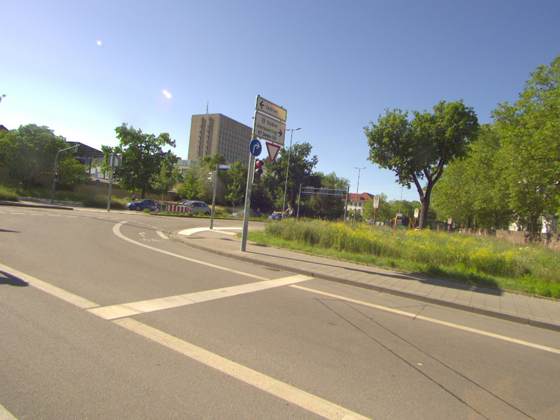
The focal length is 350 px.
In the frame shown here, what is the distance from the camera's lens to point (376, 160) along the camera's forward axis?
87.9 ft

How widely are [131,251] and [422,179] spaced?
2163 cm

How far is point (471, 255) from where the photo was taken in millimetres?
11695

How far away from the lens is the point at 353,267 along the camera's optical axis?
11.3 meters

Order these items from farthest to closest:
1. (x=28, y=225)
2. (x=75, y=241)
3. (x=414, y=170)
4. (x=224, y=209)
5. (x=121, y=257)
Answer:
1. (x=224, y=209)
2. (x=414, y=170)
3. (x=28, y=225)
4. (x=75, y=241)
5. (x=121, y=257)

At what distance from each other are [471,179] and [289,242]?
39.2 m

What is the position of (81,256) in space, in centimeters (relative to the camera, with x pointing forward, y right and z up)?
(835, -480, -109)

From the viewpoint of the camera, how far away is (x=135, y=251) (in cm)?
1018

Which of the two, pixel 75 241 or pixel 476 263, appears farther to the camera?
pixel 476 263

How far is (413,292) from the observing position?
27.7 feet

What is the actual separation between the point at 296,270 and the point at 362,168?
6679 cm

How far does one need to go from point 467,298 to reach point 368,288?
2388 mm

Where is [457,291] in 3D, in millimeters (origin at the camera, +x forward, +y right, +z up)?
(9104, 4743, -2087)

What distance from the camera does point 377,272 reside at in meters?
10.8

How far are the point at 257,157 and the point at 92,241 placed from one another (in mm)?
5974

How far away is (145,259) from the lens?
9133 mm

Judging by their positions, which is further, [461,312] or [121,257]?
[121,257]

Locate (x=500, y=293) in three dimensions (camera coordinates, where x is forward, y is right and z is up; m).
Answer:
(9.50, 6.13, -2.22)

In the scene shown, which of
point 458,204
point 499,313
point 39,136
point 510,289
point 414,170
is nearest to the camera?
point 499,313

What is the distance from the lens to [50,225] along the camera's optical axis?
536 inches

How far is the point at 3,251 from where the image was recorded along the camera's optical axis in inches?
300

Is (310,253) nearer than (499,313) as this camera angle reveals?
No

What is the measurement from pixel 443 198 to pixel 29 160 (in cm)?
5323
